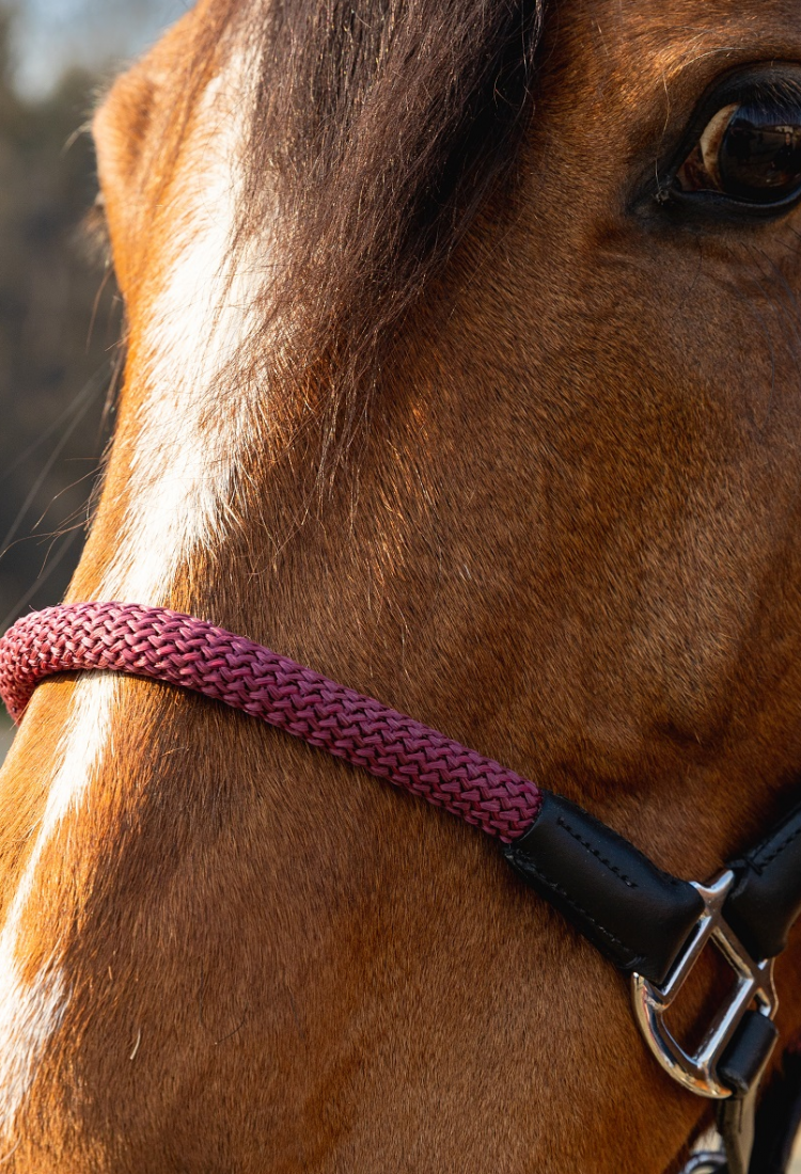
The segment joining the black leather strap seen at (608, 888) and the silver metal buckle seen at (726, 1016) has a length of 61 millimetres.
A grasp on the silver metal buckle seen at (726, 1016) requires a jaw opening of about 41 millimetres.
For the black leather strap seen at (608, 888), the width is 26 millimetres.
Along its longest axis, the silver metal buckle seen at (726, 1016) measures 61 millimetres.
